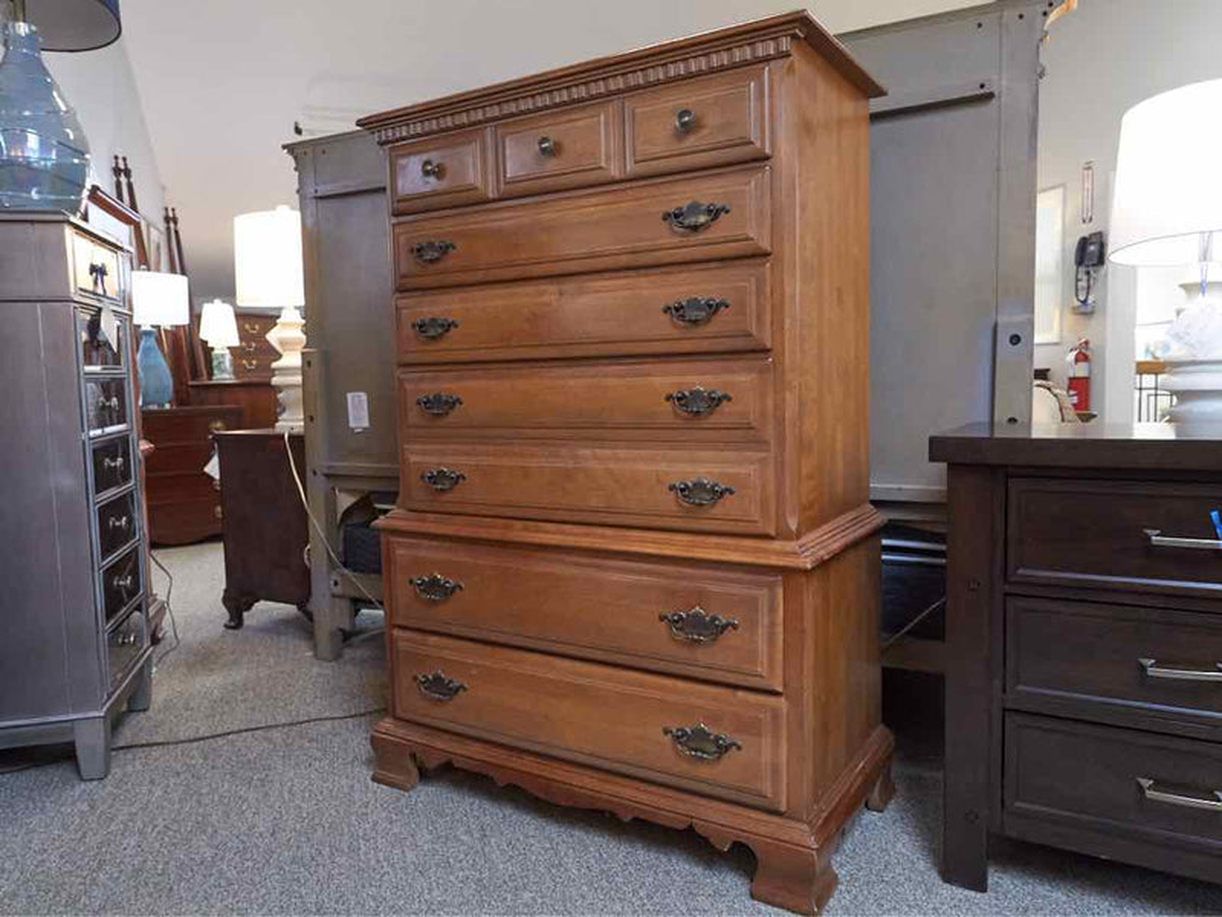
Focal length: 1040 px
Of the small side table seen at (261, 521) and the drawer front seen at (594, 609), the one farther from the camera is the small side table.
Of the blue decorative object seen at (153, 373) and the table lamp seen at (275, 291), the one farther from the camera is the blue decorative object.
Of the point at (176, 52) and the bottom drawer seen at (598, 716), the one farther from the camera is the point at (176, 52).
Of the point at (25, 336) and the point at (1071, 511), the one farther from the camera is the point at (25, 336).
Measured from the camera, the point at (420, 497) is 2.29 m away.
